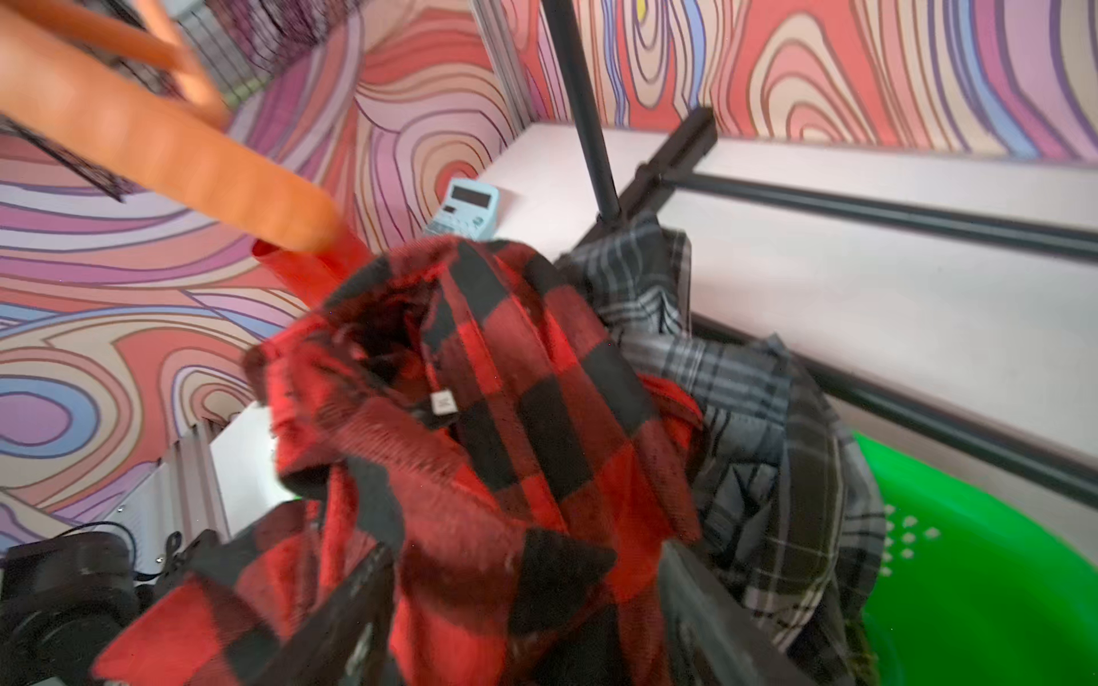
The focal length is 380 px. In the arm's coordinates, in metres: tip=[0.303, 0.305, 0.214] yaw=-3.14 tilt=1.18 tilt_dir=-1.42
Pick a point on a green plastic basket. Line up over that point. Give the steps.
Green plastic basket: pixel (981, 608)
Spot straight below the gripper: (647, 640)
Offset right in the image ≈ 0.141 m
Offset up in the image ≈ 0.004 m
Image right, in the arm's axes = (cos(yaw), sin(yaw)) = (cos(-3.14), sin(-3.14)) = (-1.000, -0.002)
Image up, in the arm's axes = (-sin(yaw), cos(yaw)) = (0.002, -1.000)
Move = offset right × image right + offset up × image up = 0.141 × (-1.000, -0.002) + 0.004 × (0.002, -1.000) = (-0.141, -0.004) m
New position = tip + move = (0.303, 0.305) + (-0.141, -0.004) = (0.162, 0.301) m
Distance to move = √((-0.141)² + (-0.004)²) = 0.141 m
Already lined up (within 0.02 m)? 0.141 ≥ 0.02, so no
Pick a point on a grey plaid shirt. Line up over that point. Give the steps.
Grey plaid shirt: pixel (787, 496)
Spot straight below the gripper: (647, 640)
Offset right in the image ≈ 0.072 m
Offset up in the image ≈ 0.031 m
Image right, in the arm's axes = (cos(yaw), sin(yaw)) = (cos(-3.14), sin(-3.14)) = (-1.000, -0.002)
Image up, in the arm's axes = (-sin(yaw), cos(yaw)) = (0.002, -1.000)
Move = offset right × image right + offset up × image up = 0.072 × (-1.000, -0.002) + 0.031 × (0.002, -1.000) = (-0.072, -0.031) m
New position = tip + move = (0.303, 0.305) + (-0.072, -0.031) = (0.231, 0.274) m
Distance to move = √((-0.072)² + (-0.031)²) = 0.078 m
Already lined up (within 0.02 m)? 0.078 ≥ 0.02, so no
